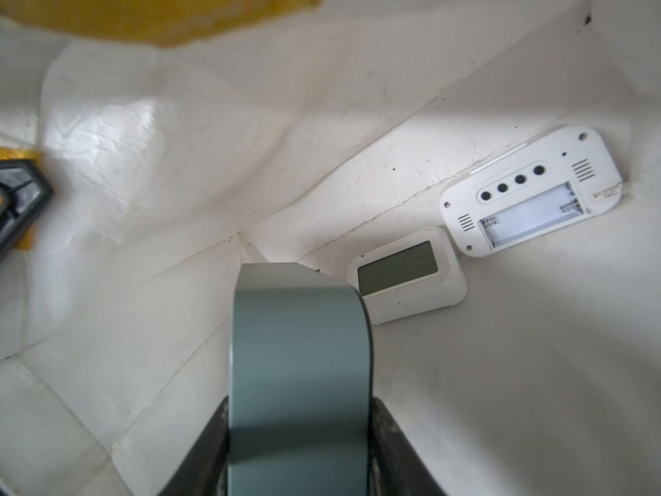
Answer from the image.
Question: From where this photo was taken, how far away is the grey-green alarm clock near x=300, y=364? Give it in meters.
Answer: Approximately 0.07 m.

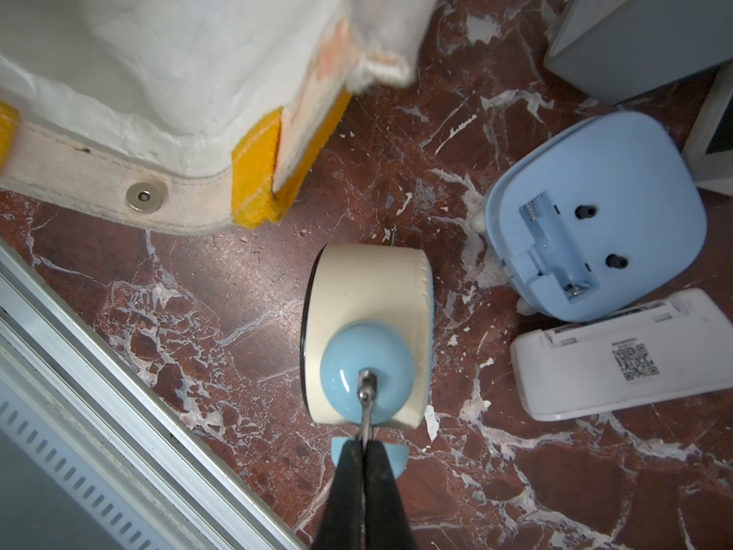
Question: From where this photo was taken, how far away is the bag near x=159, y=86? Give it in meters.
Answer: Approximately 0.17 m.

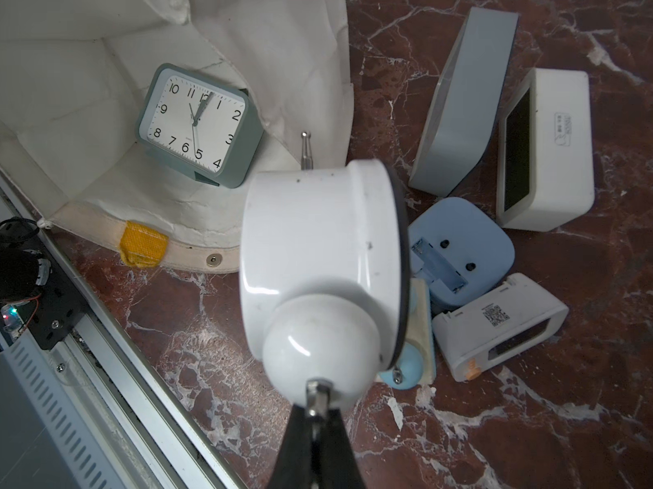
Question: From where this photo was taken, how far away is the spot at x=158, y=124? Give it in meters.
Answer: Approximately 0.30 m.

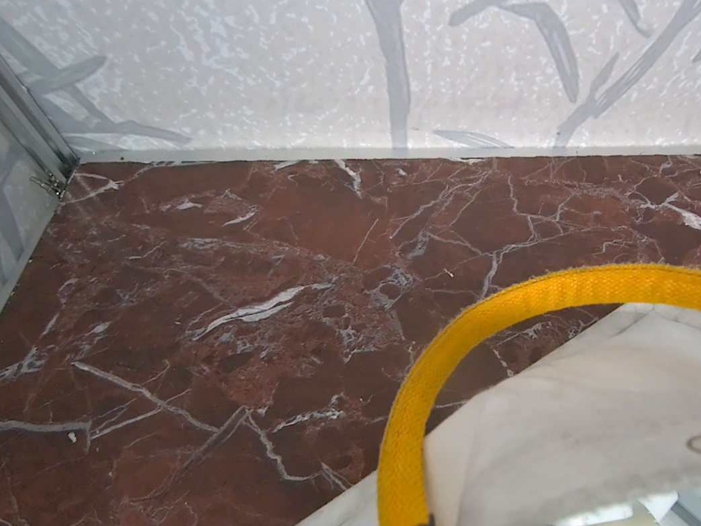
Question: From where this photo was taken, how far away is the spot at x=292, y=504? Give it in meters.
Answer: Approximately 0.33 m.

